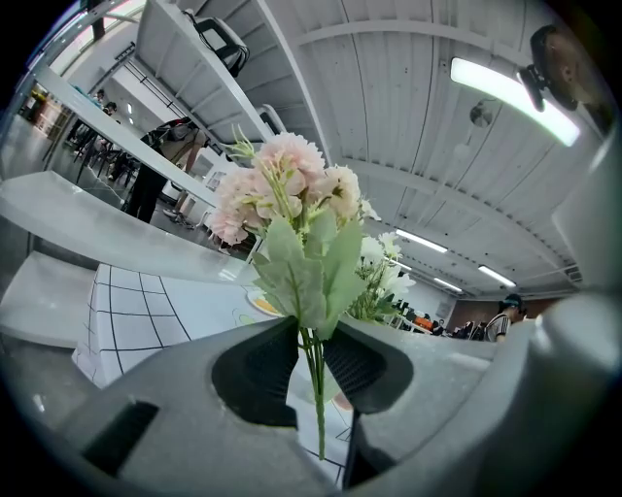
Input: What's the distance to the spot at pixel [336, 301] from the camera position? Round it. Don't use digits.
Output: Nine centimetres.
Input: Tell me the distance between the camera and the spot at pixel [241, 296]. Round it. Don't use digits.
Output: Forty-five centimetres.
Input: From the spot at pixel [290, 184], how far is the spot at pixel [336, 301]? Round it. Don't use digits.
Output: Nine centimetres.
Input: What's the camera depth reading for the spot at pixel [323, 110]? Round it. Don't use digits.
Output: One hundred fifty-three centimetres.
Input: is the spot at pixel [312, 110] nearer to camera compared to the spot at pixel [290, 184]
Output: Nope.
Input: Which of the spot at pixel [339, 112] and the spot at pixel [425, 233] is at the greater distance from the camera?
Output: The spot at pixel [425, 233].
